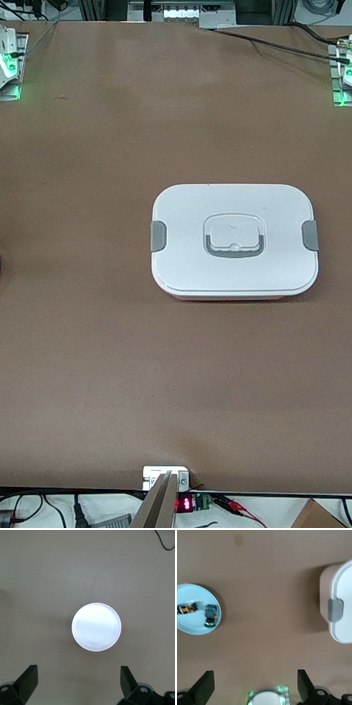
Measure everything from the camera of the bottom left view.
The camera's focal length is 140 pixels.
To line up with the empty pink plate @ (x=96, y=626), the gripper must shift right.
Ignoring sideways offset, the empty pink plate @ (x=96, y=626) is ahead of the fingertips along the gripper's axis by 377 millimeters.
